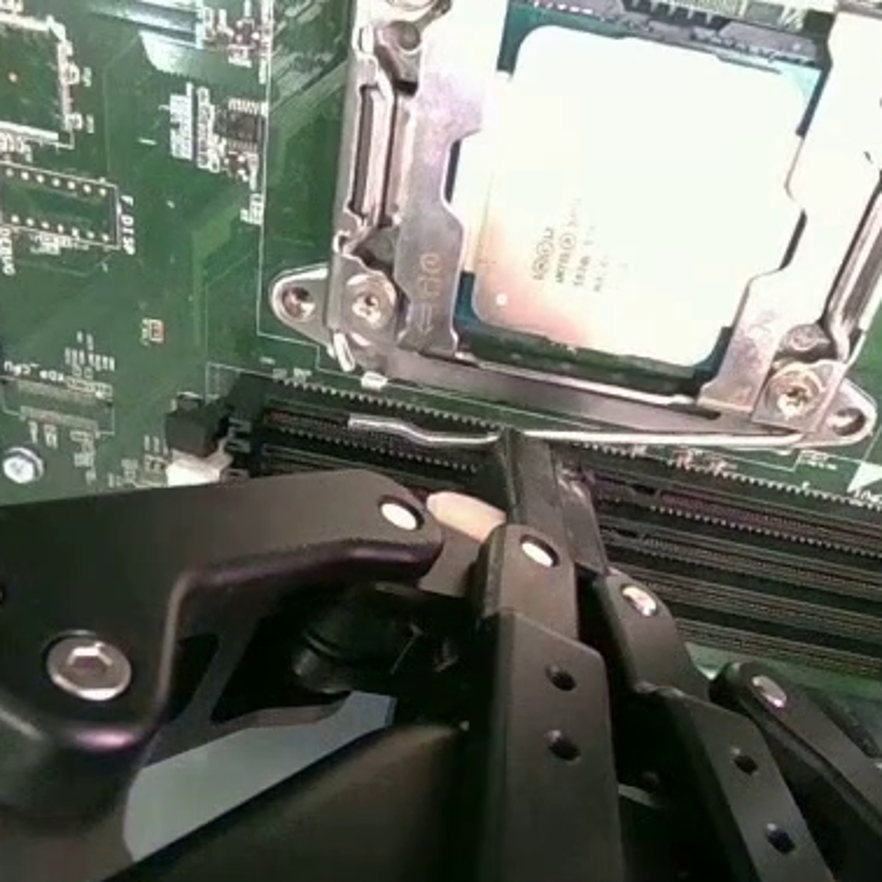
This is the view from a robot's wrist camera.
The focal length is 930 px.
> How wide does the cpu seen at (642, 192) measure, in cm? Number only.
4.6
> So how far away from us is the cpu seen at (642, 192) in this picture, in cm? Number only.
13.1
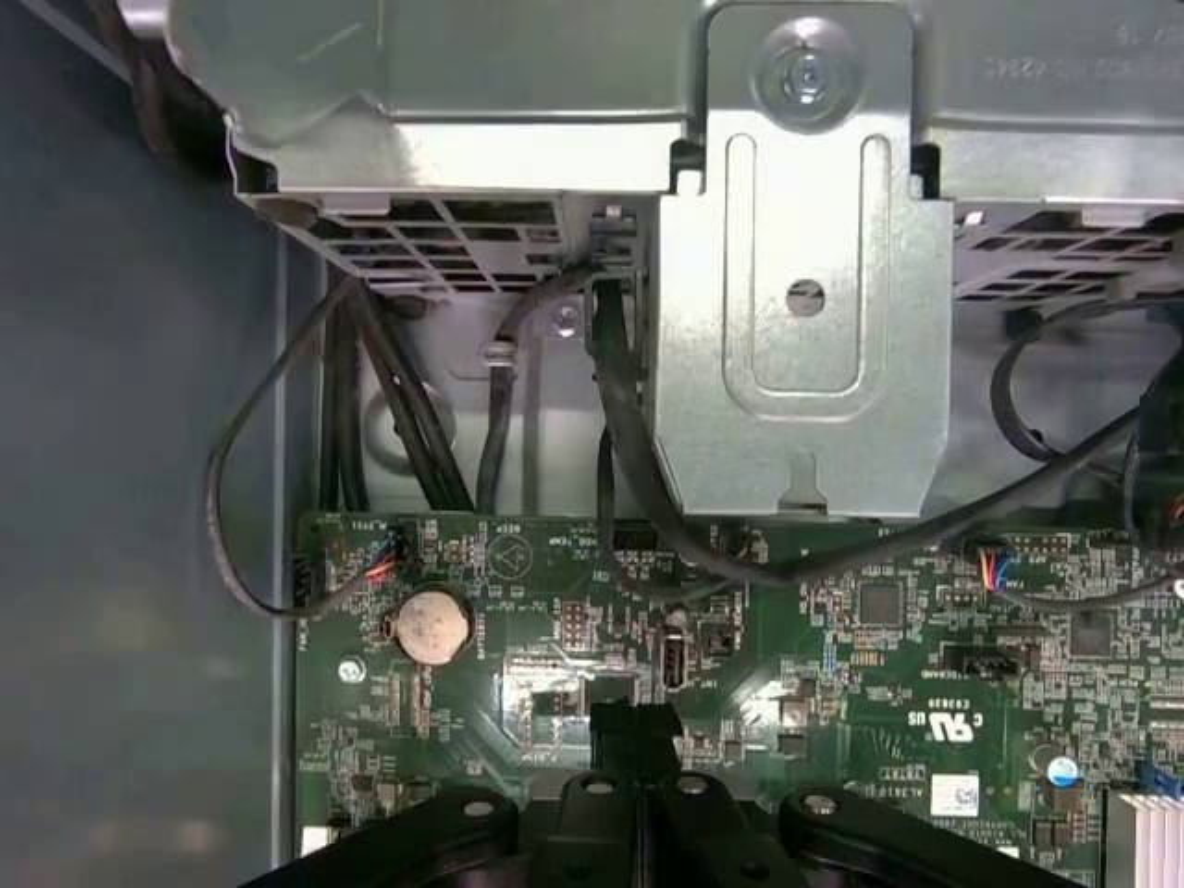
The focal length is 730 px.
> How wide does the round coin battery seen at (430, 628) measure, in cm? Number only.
2.0
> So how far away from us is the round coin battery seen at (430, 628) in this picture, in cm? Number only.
19.9
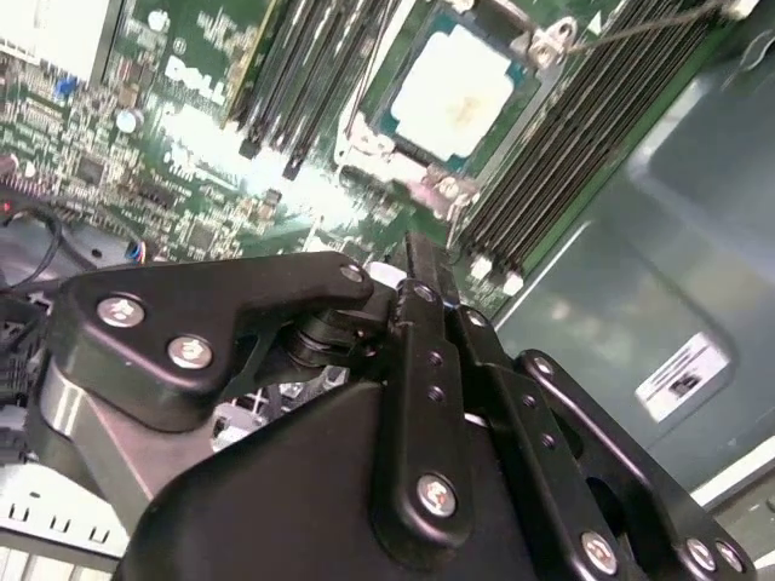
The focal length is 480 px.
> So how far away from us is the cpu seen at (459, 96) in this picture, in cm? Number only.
20.9
